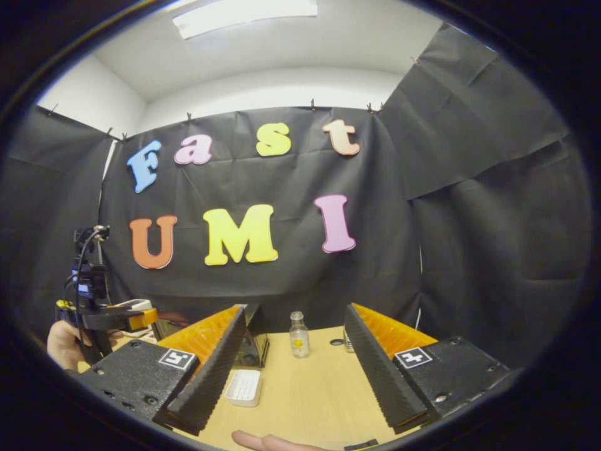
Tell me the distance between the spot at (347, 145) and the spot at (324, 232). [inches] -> 23.3 inches
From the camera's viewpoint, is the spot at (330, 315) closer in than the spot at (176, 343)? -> no
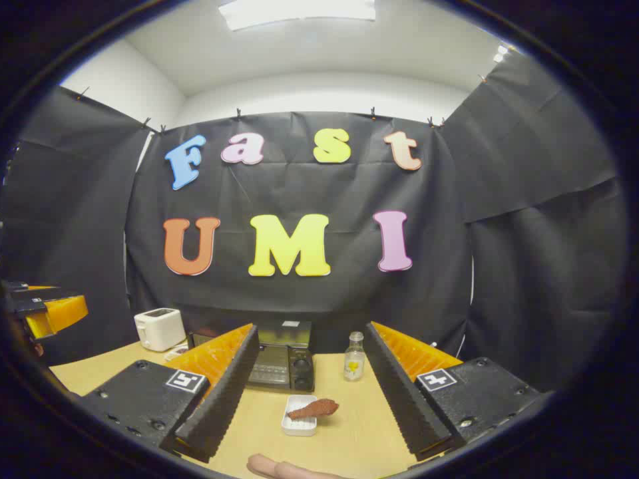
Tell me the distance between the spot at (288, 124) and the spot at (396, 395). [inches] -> 50.9 inches
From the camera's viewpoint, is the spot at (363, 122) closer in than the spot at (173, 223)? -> no
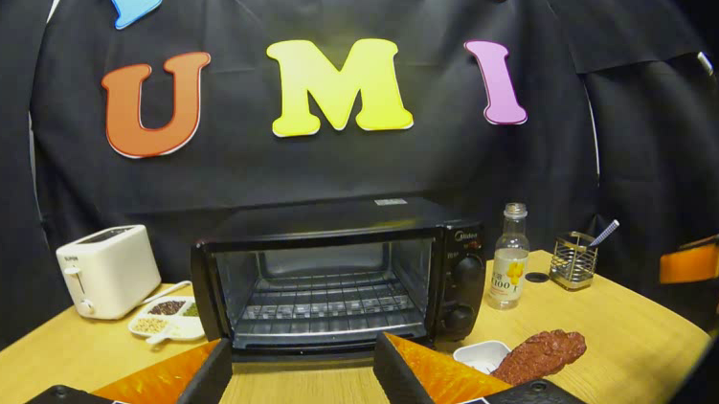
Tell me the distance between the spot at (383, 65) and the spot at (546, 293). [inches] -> 26.5 inches
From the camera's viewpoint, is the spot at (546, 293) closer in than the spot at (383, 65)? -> yes
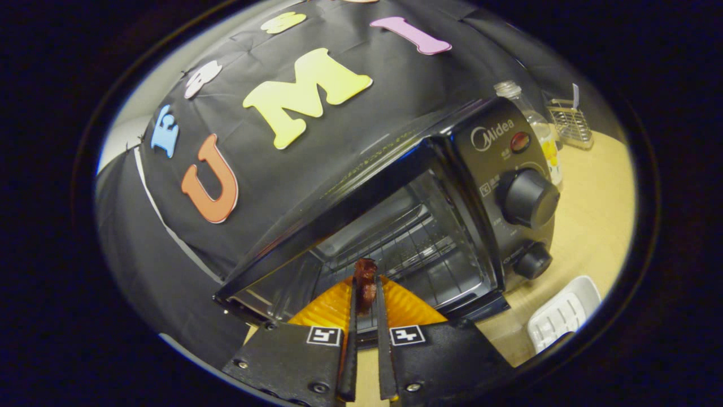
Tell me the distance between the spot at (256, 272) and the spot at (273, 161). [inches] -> 17.9 inches
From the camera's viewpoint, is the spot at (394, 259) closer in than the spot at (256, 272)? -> no
